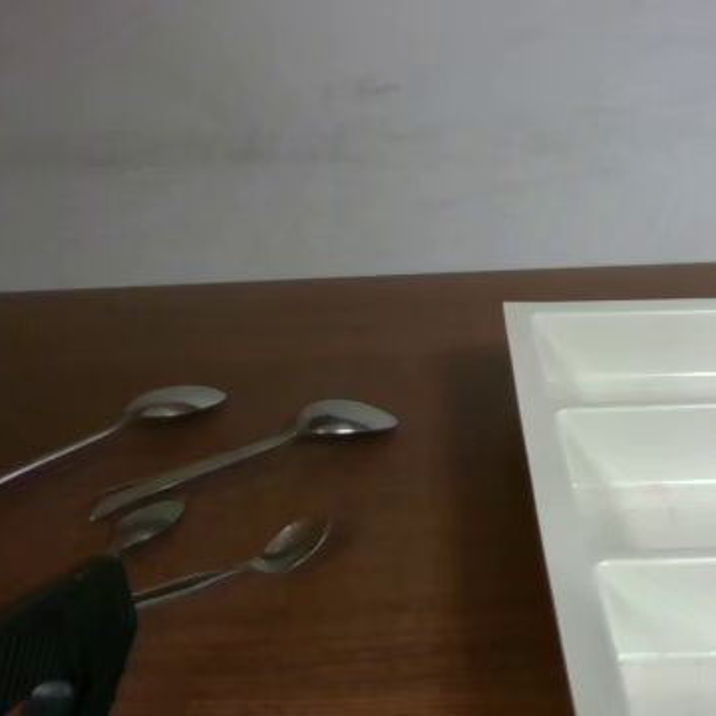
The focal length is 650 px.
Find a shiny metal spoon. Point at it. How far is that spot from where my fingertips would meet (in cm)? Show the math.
Where the fingertips would meet: pixel (435, 587), depth ~ 9.5 cm
Shiny metal spoon: pixel (295, 543), depth ~ 32.4 cm
Ahead = object depth - fingertip depth = 32.4 - 9.5 = 22.9 cm
Right of the fingertips ~ -7.3 cm
Down from the fingertips ~ 5.9 cm
Total distance = sqrt(ahead**2 + right**2 + down**2) = sqrt(22.9**2 + (-7.3)**2 + 5.9**2) = 24.7 cm
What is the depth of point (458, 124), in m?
0.56
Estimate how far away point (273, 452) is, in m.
0.39
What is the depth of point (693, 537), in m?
0.32
